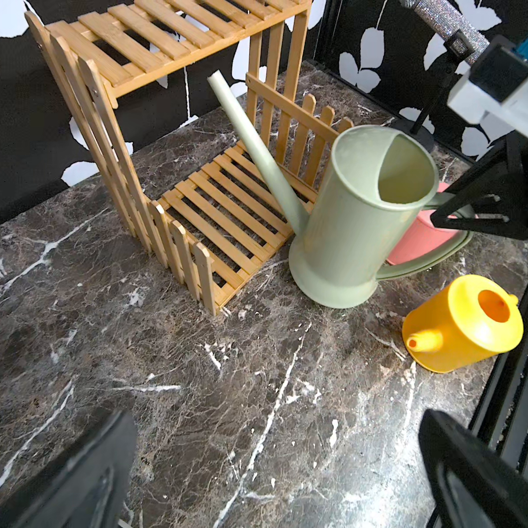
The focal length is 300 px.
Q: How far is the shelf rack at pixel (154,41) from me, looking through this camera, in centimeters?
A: 27.7 cm
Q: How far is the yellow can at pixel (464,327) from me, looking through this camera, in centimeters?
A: 35.1 cm
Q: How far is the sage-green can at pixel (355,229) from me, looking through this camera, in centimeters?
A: 31.9 cm
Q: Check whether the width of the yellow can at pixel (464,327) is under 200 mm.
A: yes
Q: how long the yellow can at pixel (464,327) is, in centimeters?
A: 15.5 cm
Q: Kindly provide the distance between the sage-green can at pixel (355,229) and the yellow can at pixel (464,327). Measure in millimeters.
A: 178 mm
